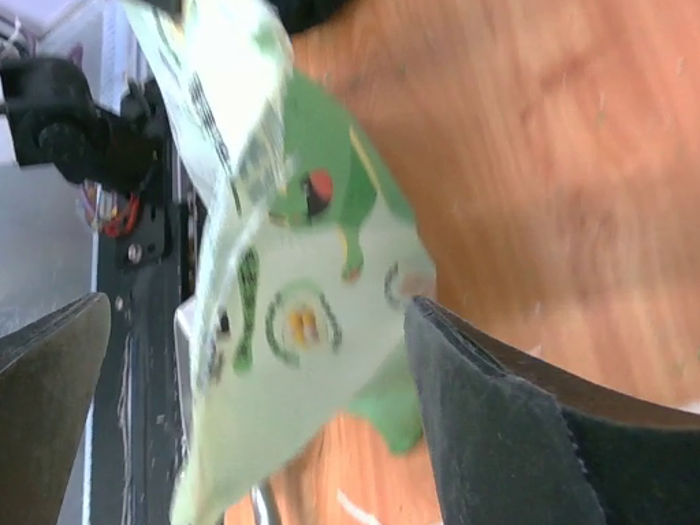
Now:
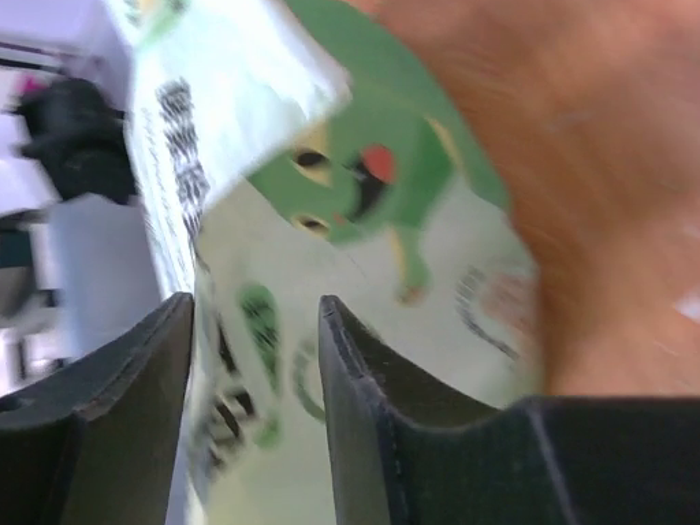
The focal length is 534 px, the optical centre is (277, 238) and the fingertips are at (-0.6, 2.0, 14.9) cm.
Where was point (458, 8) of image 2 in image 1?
[410, 105]
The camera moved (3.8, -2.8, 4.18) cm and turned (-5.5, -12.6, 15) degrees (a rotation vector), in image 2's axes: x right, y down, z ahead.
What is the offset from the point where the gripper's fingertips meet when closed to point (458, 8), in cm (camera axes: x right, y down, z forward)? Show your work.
In image 1: (410, 105)
Lens distortion: small
Without the rotation = (410, 105) rotated by (5.5, 12.6, -15) degrees = (498, -14)
Disparity in x = 498 − 458 = 40 px
Pixels from centre = 498 − 277 = 221 px
Depth = (focal length × move right − pixels from centre × move ahead) / disparity = (534 × 3.8 − 221 × 4.18) / 40 = (2029.2 − 923.78) / 40 = 1105.42 / 40 = 27.6 cm
Right of the camera = (x − centre x) × depth / focal length = (458 − 277) × 27.6 / 534 = 9.4 cm
Down from the camera = (y − centre y) × depth / focal length = (8 − 238) × 27.6 / 534 = -11.9 cm
Offset = (right, down, depth) − fingertips = (9.4, -11.9, 27.6) − (-0.6, 2.0, 14.9) = (10.0, -13.9, 12.7) cm
Between the fingers? no
